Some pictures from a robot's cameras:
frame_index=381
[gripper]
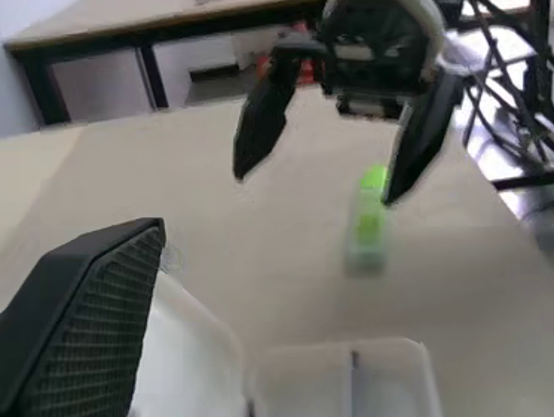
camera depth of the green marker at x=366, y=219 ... 40.4 cm.
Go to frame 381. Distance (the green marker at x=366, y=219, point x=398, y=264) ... 4.9 cm.
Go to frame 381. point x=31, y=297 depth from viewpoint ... 7.2 cm.
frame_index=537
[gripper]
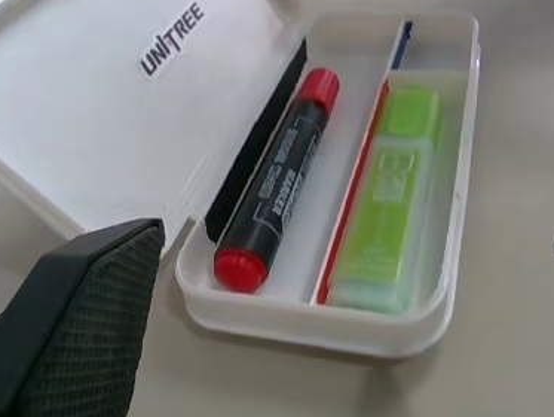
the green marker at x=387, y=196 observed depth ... 20.2 cm.
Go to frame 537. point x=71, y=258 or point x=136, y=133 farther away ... Point x=136, y=133.
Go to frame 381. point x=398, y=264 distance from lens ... 36.7 cm.
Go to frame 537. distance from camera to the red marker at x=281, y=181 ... 21.6 cm.
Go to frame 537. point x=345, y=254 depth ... 18.7 cm.
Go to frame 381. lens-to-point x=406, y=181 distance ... 26.5 cm.
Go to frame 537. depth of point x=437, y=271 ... 18.9 cm.
